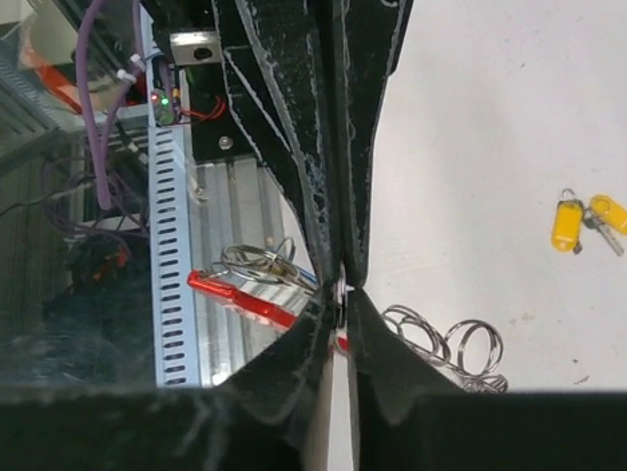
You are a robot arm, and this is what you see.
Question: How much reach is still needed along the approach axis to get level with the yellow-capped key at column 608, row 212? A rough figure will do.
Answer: 24 centimeters

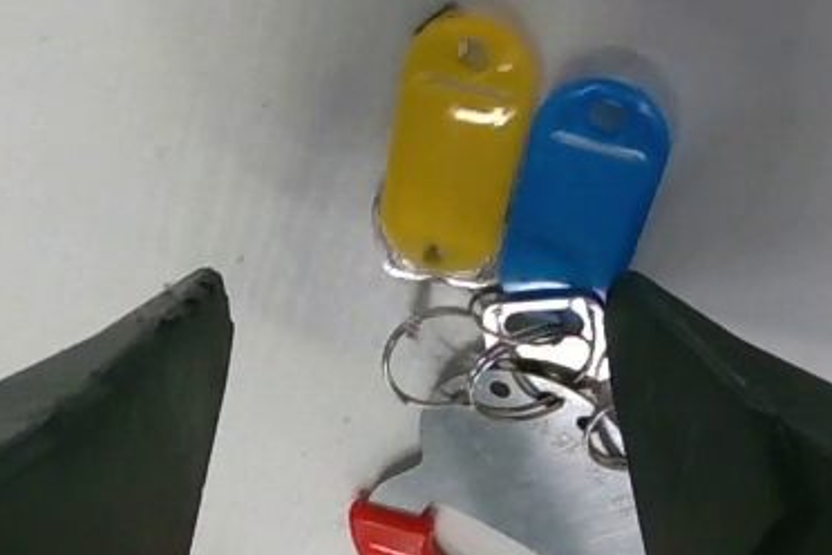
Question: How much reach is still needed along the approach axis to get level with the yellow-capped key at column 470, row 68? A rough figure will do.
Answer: 2 centimeters

